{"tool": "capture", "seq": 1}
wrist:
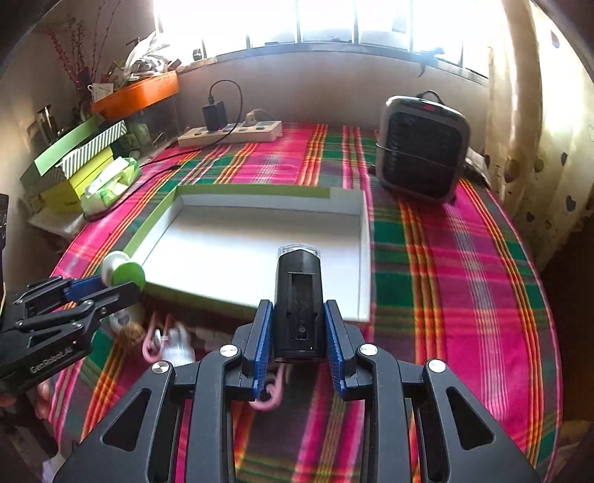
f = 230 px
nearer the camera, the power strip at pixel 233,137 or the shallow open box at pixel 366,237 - The shallow open box.
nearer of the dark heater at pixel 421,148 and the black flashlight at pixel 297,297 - The black flashlight.
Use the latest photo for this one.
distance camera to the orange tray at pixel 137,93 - 0.36 m.
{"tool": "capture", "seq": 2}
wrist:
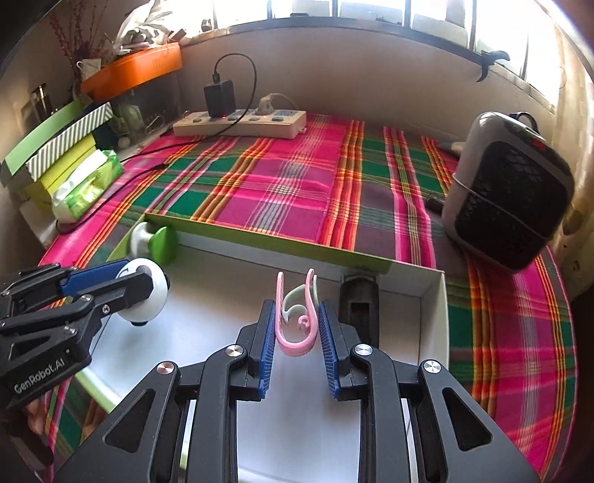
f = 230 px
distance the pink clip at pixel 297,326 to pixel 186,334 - 0.08 m.
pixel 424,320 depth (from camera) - 0.13 m.
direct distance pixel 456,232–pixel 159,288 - 0.24 m.
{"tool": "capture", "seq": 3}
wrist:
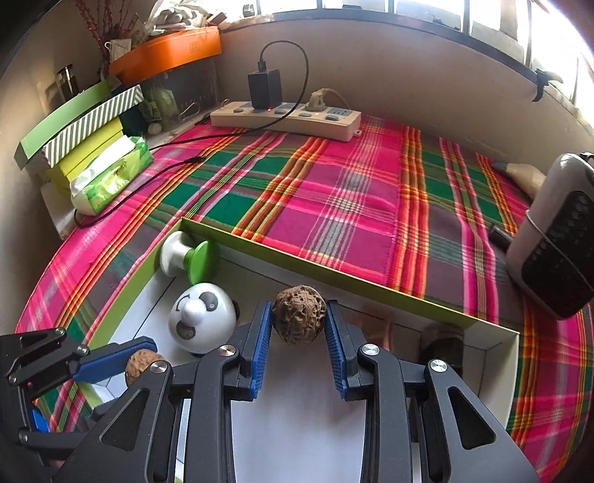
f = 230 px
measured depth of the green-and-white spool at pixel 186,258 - 0.14 m.
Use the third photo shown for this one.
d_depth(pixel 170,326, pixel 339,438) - 0.03 m.
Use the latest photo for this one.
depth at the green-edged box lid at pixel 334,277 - 0.12 m.
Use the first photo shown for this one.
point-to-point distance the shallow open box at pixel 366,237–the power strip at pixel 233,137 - 0.39 m.
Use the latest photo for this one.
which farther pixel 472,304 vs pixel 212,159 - Pixel 212,159.
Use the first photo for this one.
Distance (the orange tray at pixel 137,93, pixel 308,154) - 0.46 m.
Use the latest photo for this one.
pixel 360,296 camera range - 0.12 m.
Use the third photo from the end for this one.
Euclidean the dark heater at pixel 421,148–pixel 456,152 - 0.04 m.
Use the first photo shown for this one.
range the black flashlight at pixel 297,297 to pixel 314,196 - 0.16 m.
